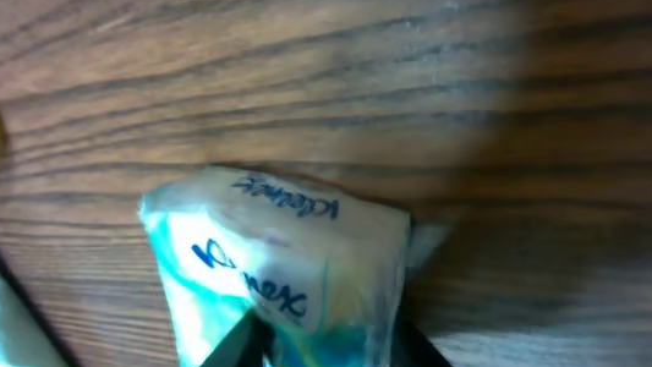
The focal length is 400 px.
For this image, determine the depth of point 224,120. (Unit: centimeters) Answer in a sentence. The estimated depth of point 224,120 from the camera is 9.2 cm.
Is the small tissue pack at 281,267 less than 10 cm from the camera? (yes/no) Yes.
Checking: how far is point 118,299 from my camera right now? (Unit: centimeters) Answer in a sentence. The distance between the lens and point 118,299 is 14.2 cm.
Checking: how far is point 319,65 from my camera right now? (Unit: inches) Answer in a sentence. The camera sees point 319,65 at a depth of 3.1 in.
